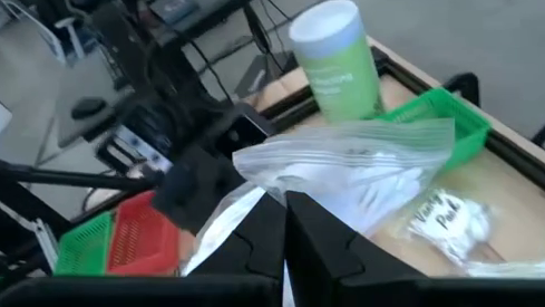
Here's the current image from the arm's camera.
[INFO] point (344, 101) observed depth: 57.1 cm
[INFO] depth at point (81, 111): 101.1 cm
[INFO] point (28, 125) minus point (261, 35) depth: 177.6 cm
[INFO] depth at point (431, 107): 57.8 cm
[INFO] farther object (point (314, 36) | point (5, 284)): Point (5, 284)
[INFO] line length point (344, 101) to point (28, 125): 381.8 cm
[INFO] point (5, 284) ↔ point (431, 107) distance: 90.9 cm
[INFO] Distance (point (261, 35), point (81, 111)): 90.9 cm
